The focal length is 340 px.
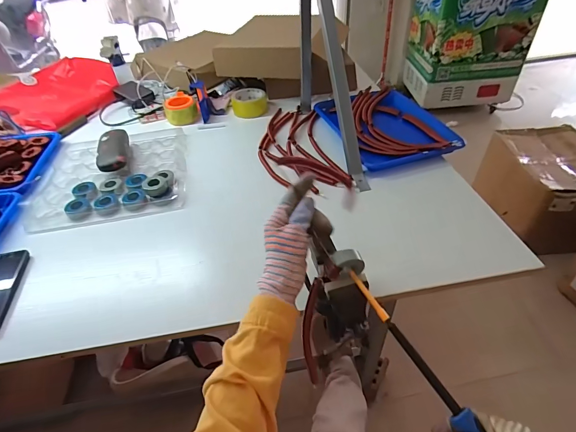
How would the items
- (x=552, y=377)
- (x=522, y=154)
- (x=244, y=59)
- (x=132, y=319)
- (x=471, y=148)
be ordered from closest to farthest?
(x=132, y=319), (x=244, y=59), (x=552, y=377), (x=522, y=154), (x=471, y=148)

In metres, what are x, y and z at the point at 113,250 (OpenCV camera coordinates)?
(-0.408, 0.082, 0.795)

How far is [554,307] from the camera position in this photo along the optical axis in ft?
4.143

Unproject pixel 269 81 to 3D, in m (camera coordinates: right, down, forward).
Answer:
(-0.056, -0.400, 1.013)

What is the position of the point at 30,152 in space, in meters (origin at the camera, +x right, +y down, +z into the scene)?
(-0.613, -0.150, 0.807)

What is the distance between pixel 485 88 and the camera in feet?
7.022

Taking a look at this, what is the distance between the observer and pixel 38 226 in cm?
65.9

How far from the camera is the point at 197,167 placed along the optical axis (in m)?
0.913

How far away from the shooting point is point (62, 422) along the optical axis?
1165mm

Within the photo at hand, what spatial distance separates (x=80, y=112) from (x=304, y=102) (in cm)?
62.5

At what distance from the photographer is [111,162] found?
2.398 feet

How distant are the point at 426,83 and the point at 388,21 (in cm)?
55.4

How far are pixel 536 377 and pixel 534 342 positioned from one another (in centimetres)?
11.8

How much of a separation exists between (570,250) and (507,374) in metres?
0.505

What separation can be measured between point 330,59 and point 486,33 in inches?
69.93

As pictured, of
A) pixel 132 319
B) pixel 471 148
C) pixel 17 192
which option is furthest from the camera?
pixel 471 148

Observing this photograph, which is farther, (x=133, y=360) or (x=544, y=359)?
(x=544, y=359)

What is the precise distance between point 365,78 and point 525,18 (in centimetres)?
146.9

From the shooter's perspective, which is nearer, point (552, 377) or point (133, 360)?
point (133, 360)

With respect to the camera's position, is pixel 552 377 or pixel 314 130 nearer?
pixel 314 130

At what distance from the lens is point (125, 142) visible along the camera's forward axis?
78.1cm

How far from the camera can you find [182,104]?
91.7 cm

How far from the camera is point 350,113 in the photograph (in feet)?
2.233
